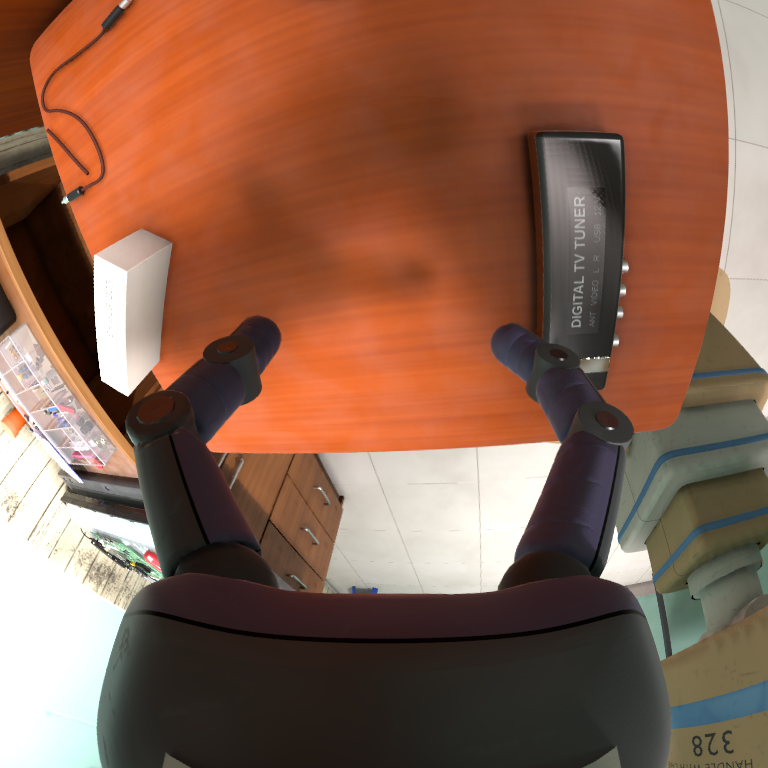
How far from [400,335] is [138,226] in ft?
0.73

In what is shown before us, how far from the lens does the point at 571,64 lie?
0.414 ft

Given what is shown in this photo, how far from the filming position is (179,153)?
18.6 cm

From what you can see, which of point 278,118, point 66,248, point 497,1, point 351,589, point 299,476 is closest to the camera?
point 497,1

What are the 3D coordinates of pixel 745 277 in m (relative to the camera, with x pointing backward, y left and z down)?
(-0.666, -1.053, -0.310)

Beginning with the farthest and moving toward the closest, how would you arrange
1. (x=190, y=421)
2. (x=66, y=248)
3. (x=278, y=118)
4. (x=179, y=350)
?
(x=66, y=248) > (x=179, y=350) > (x=278, y=118) > (x=190, y=421)

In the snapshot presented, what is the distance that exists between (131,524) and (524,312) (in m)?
0.71

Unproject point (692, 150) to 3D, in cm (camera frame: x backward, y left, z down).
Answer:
(-13.4, -18.8, -14.2)

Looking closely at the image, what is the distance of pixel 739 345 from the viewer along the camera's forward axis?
0.45m

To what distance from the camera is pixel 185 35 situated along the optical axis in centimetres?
13.1

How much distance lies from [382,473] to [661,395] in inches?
48.62

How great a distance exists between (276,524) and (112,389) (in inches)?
23.22

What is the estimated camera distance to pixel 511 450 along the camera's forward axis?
4.032 feet

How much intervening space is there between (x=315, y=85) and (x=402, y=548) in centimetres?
197.0

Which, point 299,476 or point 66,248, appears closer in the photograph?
point 66,248

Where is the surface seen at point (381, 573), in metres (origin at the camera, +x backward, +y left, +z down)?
(-2.104, 0.016, 1.193)

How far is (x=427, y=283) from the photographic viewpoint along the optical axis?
0.23 m

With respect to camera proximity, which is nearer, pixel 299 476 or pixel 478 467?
pixel 299 476

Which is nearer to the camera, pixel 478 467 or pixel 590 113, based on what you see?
pixel 590 113

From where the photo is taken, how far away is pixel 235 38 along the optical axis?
5.35 inches

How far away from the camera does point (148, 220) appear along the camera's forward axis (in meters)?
0.22

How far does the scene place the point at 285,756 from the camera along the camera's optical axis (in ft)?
0.07

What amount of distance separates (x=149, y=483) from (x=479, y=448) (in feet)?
4.12
